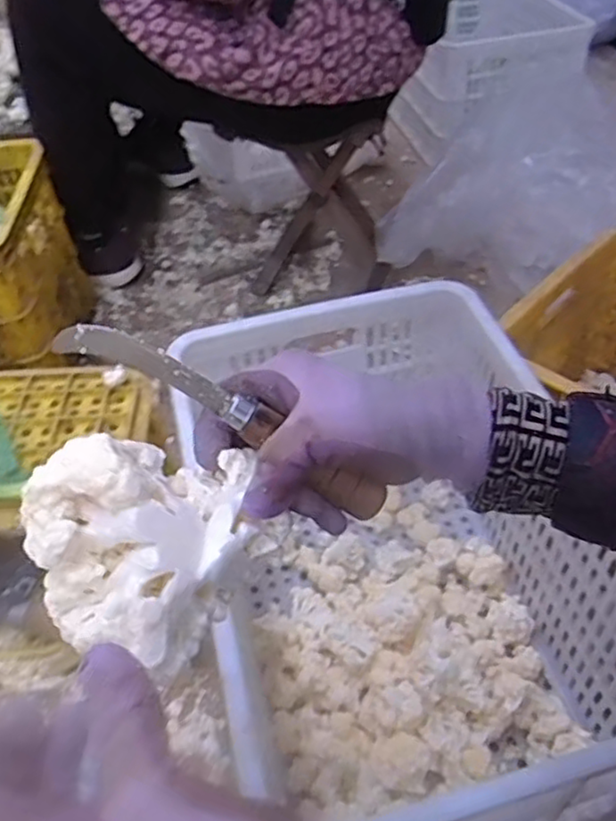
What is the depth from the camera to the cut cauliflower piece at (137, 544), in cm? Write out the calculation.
Opposite edges: (157, 447), (157, 683)
Real span across the line of sight ≈ 11.2 cm
Apparent span = 683 - 447 = 236 px
Focal length ≈ 680 px
Distance = focal length * real span / apparent span = 680 * 11.2 / 236 = 32.3 cm
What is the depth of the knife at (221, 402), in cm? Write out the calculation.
Opposite edges: (67, 328), (385, 503)
Real span across the line of sight ≈ 18.3 cm
Apparent span = sqrt((385 - 67)^2 + (503 - 328)^2) = 363 px
Distance = focal length * real span / apparent span = 680 * 18.3 / 363 = 34.3 cm
